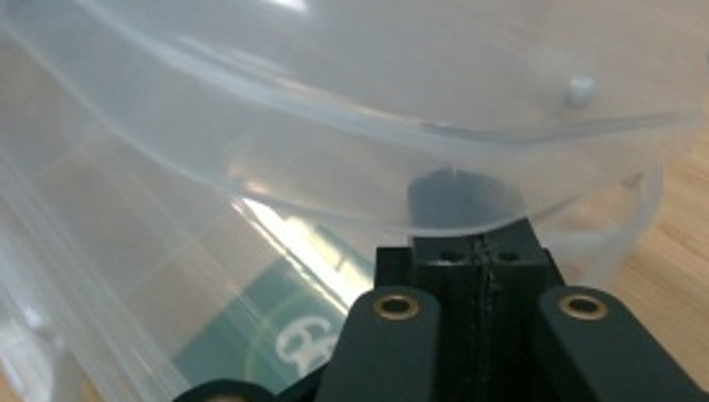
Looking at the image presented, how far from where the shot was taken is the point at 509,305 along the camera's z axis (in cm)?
8.1

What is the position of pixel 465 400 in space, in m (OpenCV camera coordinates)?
(0.017, 0.030, 0.084)

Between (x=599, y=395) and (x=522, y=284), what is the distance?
0.090ft

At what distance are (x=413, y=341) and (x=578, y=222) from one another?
0.253 m

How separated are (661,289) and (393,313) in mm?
240

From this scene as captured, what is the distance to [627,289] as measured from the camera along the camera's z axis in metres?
0.266

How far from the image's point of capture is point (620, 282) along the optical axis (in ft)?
0.882

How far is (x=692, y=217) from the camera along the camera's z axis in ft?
0.926

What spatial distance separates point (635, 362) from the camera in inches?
2.31

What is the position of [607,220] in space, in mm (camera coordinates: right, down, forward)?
(136, 11, 290)

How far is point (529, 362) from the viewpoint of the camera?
0.262 ft

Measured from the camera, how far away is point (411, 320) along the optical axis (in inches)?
2.78

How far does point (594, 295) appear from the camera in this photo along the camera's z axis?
0.073m

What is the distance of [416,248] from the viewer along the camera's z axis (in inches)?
3.45

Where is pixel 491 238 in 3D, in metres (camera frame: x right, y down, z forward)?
(0.023, 0.006, 0.091)
